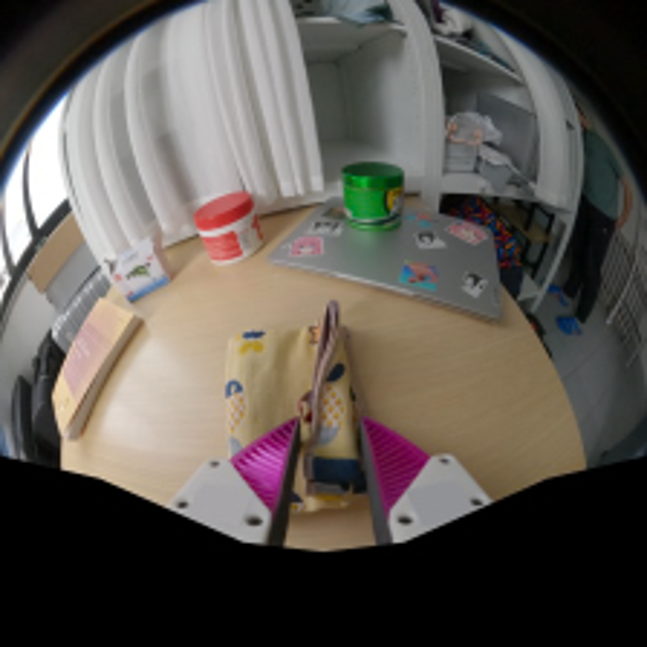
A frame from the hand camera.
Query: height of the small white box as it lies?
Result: 7.5 centimetres
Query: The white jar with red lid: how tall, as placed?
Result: 8.6 centimetres
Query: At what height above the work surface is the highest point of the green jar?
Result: 10.0 centimetres
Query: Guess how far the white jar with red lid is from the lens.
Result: 32.5 centimetres
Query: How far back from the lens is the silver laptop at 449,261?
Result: 29.0 centimetres
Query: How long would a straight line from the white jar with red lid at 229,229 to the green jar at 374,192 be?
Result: 20.7 centimetres
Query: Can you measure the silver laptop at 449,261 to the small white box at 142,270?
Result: 46.1 centimetres
